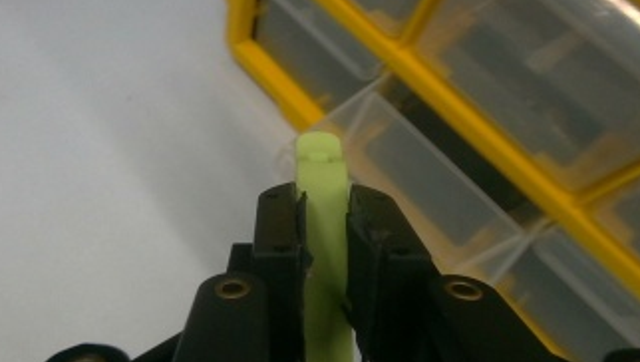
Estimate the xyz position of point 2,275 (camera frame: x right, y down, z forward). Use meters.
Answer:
(-0.197, 0.058, 0.247)

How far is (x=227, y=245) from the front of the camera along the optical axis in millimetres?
294

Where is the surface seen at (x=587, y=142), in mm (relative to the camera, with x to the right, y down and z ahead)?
(119, -17, 206)

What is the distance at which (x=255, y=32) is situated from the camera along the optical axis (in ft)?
1.136

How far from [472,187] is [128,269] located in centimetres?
21.5

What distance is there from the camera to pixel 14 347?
0.759 feet

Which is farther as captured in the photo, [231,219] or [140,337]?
[231,219]

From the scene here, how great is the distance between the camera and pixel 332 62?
300 mm

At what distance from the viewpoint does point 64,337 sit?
0.790 feet

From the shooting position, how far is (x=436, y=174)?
10.11 inches

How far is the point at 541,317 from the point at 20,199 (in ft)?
1.145

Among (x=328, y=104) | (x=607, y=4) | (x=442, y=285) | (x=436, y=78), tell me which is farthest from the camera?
(x=328, y=104)

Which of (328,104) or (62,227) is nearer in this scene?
(62,227)

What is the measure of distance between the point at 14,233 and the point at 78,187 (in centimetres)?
4.9

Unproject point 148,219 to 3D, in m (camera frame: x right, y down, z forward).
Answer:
(-0.119, 0.027, 0.288)

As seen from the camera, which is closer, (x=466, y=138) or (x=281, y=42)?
(x=466, y=138)

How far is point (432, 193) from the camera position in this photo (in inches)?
10.61

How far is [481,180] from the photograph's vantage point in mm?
260

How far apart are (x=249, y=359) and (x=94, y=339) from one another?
24.0cm

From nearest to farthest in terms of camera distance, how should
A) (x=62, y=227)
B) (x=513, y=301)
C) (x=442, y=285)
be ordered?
(x=442, y=285)
(x=62, y=227)
(x=513, y=301)

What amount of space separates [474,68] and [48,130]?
0.285 meters

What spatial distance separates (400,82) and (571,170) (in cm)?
10.0

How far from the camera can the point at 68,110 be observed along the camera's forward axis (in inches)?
12.23
